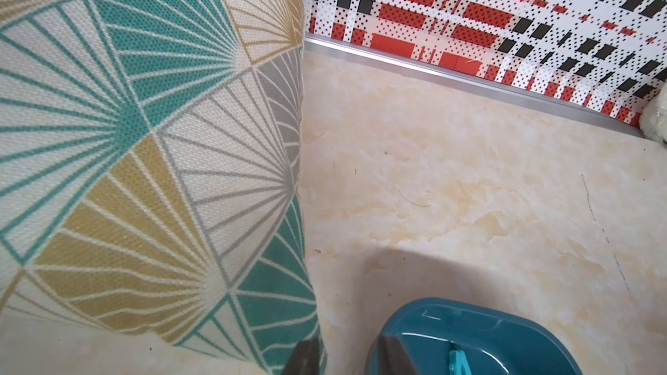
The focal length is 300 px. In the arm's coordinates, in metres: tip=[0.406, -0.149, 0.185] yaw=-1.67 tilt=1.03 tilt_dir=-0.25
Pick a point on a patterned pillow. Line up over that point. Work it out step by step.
Patterned pillow: pixel (107, 39)
Where the gripper would land: (295, 368)
Error right in the picture ≈ -0.113 m
Error up in the picture ≈ 0.121 m
Picture right, in the arm's axes = (cos(yaw), sin(yaw)) = (cos(-1.67), sin(-1.67)) = (-0.099, -0.995)
Picture up, in the arm's axes = (-sin(yaw), cos(yaw)) = (0.995, -0.099)
Move = error right × picture right + error up × picture up = -0.113 × (-0.099, -0.995) + 0.121 × (0.995, -0.099) = (0.132, 0.100) m
Goal = tip + move = (0.406, -0.149) + (0.132, 0.100) = (0.538, -0.049) m
Length of the move = √(0.132² + 0.100²) = 0.166 m
Lined up already (within 0.02 m)? 0.166 ≥ 0.02, so no
